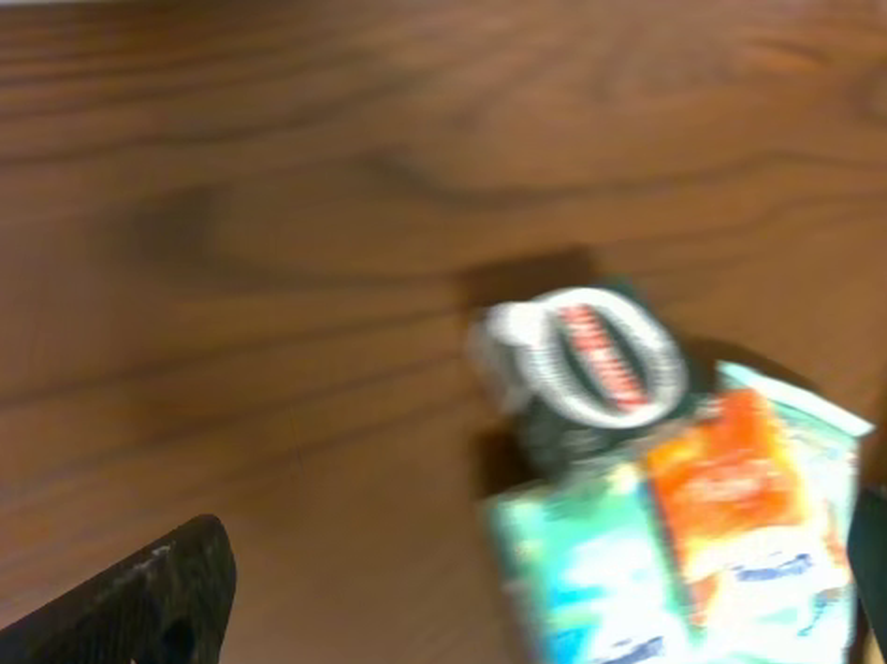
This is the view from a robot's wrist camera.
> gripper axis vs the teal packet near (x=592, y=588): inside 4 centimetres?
No
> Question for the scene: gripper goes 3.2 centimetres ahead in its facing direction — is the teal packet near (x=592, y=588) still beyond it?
Yes
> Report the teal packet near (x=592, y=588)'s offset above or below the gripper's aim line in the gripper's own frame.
Down by 8.8 centimetres
